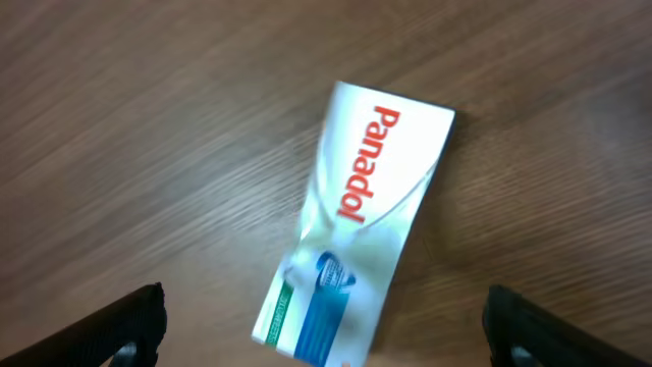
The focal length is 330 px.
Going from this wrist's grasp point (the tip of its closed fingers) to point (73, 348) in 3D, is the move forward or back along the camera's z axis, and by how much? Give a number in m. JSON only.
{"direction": "back", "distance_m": 0.033}

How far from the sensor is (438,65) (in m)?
0.15

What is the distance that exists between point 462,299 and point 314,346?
0.229ft

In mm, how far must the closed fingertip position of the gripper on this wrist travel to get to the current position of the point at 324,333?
51

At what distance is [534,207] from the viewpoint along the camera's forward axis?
0.469 feet

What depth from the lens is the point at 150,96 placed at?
0.20 m

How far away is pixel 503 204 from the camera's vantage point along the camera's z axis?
0.479 ft

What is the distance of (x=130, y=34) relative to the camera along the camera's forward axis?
0.652ft

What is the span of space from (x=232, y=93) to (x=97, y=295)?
0.15 meters

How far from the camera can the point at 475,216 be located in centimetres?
14.9

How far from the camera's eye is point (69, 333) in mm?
65

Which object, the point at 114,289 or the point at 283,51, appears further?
the point at 114,289

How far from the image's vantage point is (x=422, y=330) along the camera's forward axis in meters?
0.15

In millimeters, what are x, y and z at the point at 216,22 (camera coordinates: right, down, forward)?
(-61, -90, 183)

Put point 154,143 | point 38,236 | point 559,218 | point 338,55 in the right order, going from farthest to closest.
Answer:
point 38,236, point 154,143, point 338,55, point 559,218

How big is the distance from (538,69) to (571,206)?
60 millimetres

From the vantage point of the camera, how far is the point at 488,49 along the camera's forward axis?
0.15m

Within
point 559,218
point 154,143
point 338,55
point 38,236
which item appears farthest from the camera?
point 38,236

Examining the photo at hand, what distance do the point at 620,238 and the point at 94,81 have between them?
11.41 inches

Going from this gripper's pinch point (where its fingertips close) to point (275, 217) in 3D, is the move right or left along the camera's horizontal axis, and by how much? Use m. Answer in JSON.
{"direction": "left", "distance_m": 0.026}

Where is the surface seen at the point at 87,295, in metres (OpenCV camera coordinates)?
(-0.152, 0.070, 0.208)

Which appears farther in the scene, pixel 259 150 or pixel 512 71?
pixel 259 150

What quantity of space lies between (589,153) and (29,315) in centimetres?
33.6

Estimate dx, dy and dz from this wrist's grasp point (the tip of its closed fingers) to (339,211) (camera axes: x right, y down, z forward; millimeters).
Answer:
(6, -23, 39)

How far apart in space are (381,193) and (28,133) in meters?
0.24

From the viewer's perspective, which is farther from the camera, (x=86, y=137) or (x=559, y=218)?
(x=86, y=137)

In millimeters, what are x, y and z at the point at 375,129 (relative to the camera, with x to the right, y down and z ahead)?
(20, -22, 132)
